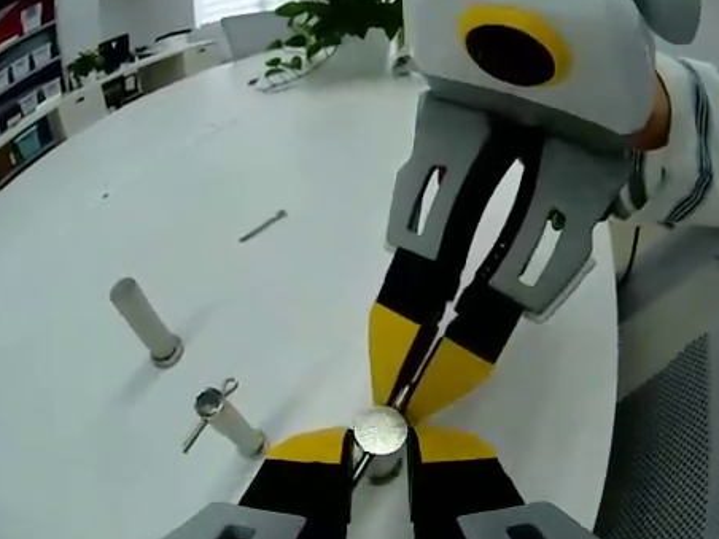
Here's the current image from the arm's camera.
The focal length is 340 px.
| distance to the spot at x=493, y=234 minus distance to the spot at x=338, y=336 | 7.7 centimeters |
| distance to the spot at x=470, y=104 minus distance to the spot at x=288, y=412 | -7.4 centimeters |
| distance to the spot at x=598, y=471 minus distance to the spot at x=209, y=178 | -22.5 centimeters |
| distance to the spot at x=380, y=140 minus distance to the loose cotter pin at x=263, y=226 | 13.6 centimeters |
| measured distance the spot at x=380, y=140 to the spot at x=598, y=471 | 43.5 centimeters |
